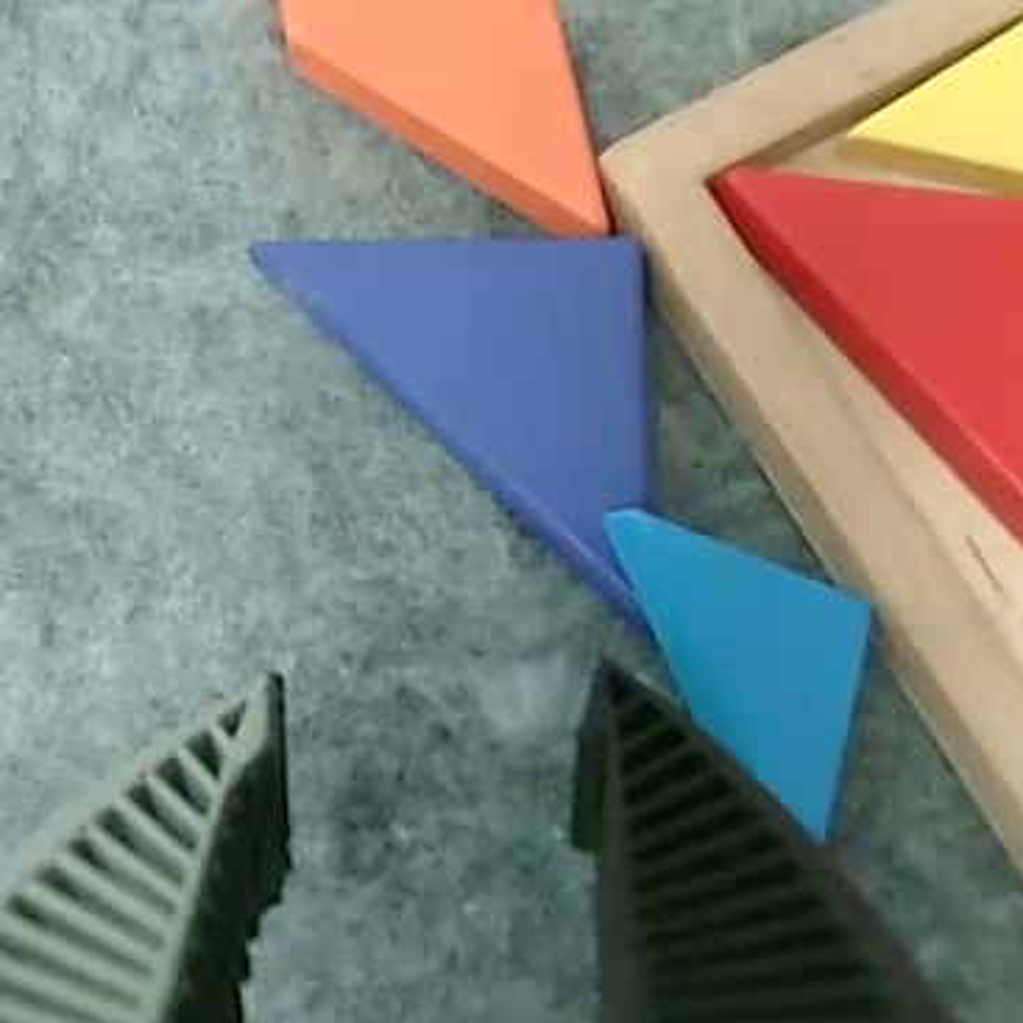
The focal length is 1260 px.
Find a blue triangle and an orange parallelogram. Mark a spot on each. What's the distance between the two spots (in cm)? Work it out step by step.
Blue triangle: pixel (748, 648), depth ~ 13.9 cm
Orange parallelogram: pixel (441, 43), depth ~ 15.8 cm
Offset across the image ~ 8.2 cm
Depth offset = 15.8 - 13.9 = 1.9 cm
Straight-line distance = sqrt(offset across the image**2 + depth offset**2) = sqrt(8.2**2 + 1.9**2) = 8.4 cm
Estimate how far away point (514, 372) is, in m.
0.146
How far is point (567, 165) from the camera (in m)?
0.154
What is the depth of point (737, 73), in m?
0.164
